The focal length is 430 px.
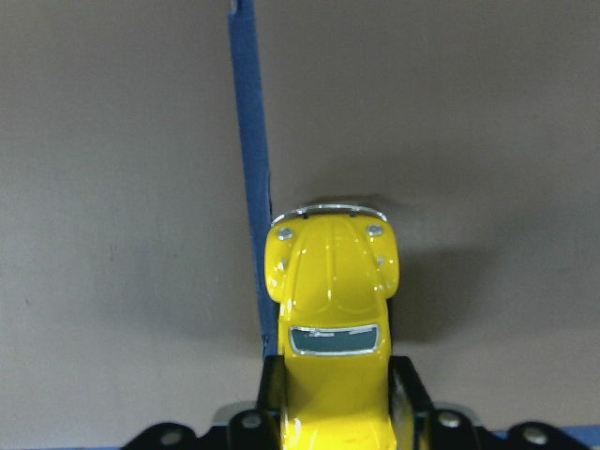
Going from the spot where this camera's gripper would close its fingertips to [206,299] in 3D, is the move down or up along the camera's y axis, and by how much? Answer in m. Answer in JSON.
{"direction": "up", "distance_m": 0.028}

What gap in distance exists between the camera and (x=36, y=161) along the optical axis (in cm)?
17.0

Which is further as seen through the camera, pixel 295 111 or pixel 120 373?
pixel 120 373

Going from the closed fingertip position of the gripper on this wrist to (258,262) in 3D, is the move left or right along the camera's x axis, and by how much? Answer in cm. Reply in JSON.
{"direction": "left", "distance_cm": 3.0}

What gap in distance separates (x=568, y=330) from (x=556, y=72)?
0.101 metres

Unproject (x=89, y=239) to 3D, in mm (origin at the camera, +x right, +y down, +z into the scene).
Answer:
(-87, 6, 175)

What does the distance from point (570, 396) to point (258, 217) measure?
5.87 inches

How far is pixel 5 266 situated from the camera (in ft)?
0.585

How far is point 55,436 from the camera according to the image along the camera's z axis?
7.56 inches

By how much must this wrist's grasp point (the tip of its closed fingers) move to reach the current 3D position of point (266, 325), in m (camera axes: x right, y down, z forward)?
(-0.027, -0.017, 0.018)

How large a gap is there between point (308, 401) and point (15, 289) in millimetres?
132

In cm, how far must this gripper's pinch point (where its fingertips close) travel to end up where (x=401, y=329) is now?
3.6

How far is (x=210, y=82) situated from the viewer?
162 mm

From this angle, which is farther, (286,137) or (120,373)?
(120,373)

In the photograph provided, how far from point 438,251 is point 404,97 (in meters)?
0.061

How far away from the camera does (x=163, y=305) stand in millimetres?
179

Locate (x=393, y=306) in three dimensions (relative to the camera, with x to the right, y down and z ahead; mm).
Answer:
(36, 33, 175)

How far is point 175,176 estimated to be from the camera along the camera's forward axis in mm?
169

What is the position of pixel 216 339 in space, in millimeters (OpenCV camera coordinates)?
(-37, 48, 181)

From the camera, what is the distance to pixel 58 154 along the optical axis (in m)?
0.169

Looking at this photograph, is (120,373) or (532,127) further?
(120,373)

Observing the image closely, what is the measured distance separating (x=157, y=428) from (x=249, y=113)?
0.110 metres

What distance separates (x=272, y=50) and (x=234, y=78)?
1.7 centimetres

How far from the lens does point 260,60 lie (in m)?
0.160

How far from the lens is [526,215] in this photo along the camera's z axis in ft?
0.548
